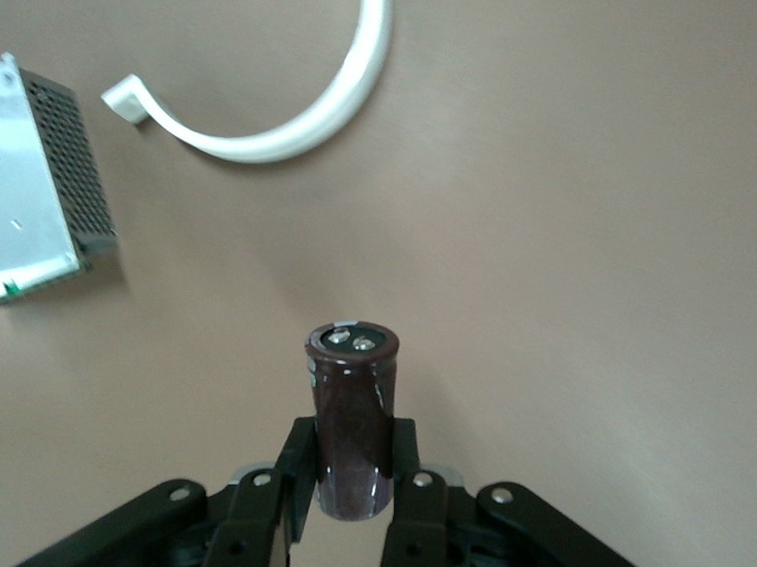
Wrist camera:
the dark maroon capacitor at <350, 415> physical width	0.025m.
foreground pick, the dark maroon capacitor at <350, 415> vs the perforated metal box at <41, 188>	The dark maroon capacitor.
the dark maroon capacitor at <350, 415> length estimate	0.064m.
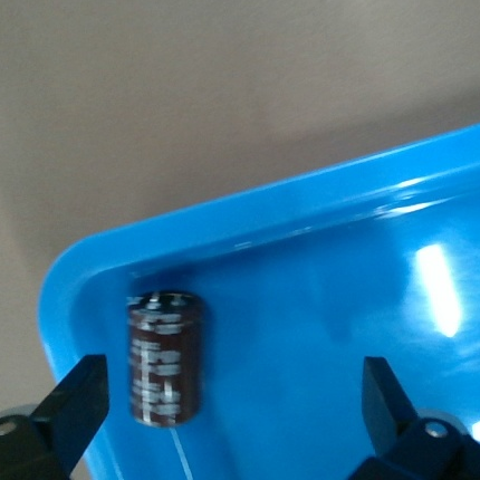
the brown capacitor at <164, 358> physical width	0.027m.
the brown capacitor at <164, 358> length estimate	0.051m.
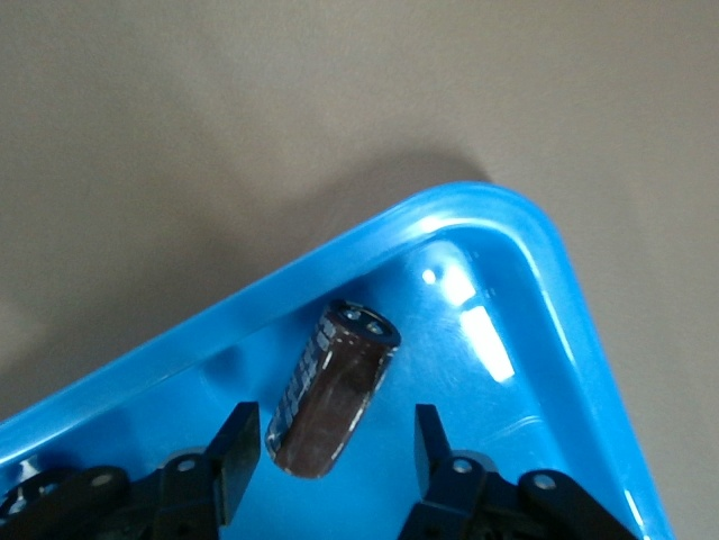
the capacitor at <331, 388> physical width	0.028m.
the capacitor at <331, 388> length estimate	0.064m.
